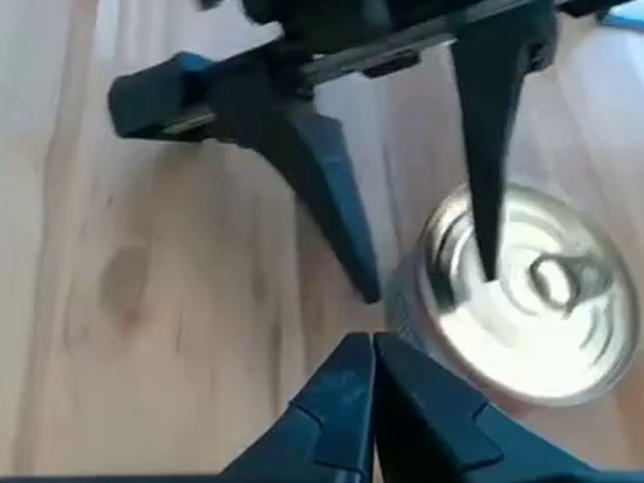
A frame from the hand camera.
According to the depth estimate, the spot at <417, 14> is 171 millimetres from the camera.
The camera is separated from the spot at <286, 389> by 203 millimetres.
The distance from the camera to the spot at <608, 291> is 193 millimetres.
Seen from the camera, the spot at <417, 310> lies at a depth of 191 millimetres.
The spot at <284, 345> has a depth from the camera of 210 millimetres.
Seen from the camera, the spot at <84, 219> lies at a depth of 215 millimetres.
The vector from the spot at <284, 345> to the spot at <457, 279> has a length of 68 millimetres.
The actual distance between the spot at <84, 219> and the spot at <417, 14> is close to 140 millimetres.
